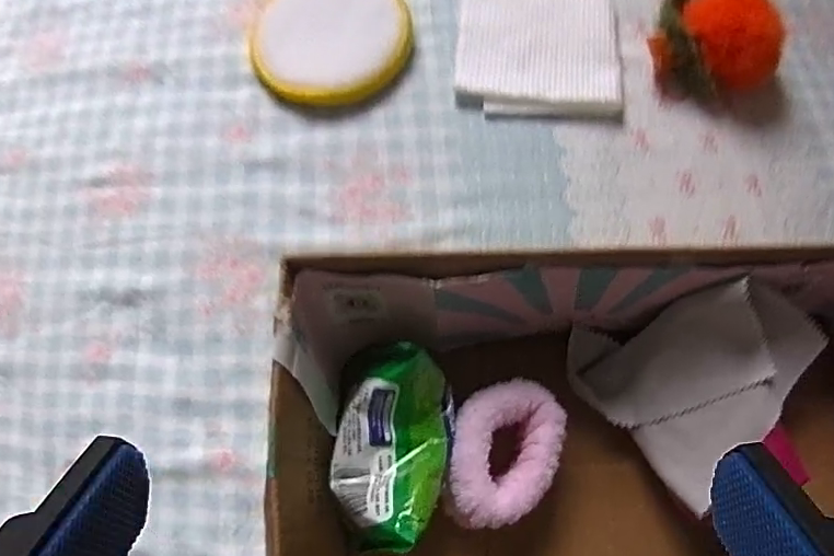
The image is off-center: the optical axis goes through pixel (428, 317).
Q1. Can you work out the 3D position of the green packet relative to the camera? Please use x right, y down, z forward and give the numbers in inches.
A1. -0.8, 3.5, 11.9

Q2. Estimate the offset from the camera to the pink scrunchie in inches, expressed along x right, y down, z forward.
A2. 1.3, 3.8, 12.6

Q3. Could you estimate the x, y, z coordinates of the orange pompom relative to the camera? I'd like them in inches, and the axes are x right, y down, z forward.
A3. 7.5, -5.6, 15.0

